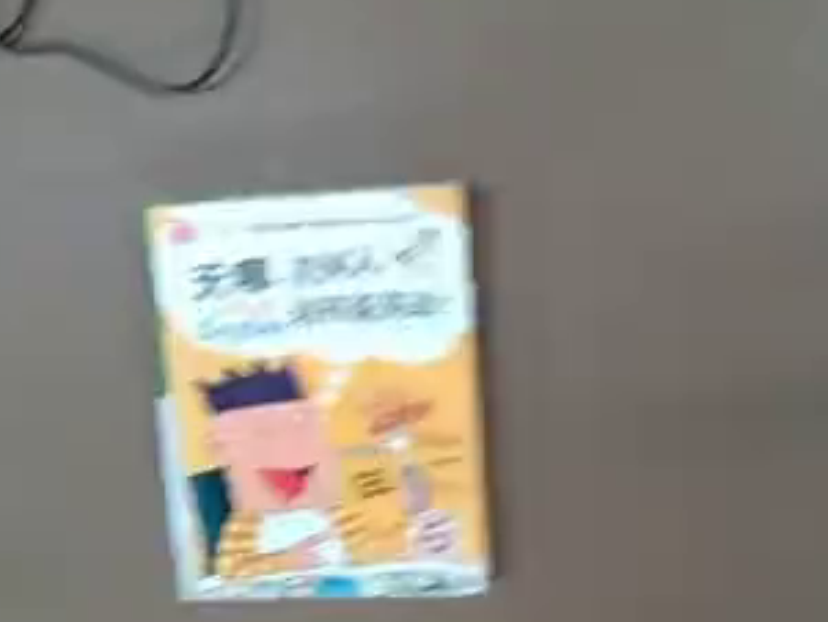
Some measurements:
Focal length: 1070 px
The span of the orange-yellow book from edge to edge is 187mm.
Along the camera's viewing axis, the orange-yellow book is 607mm out.
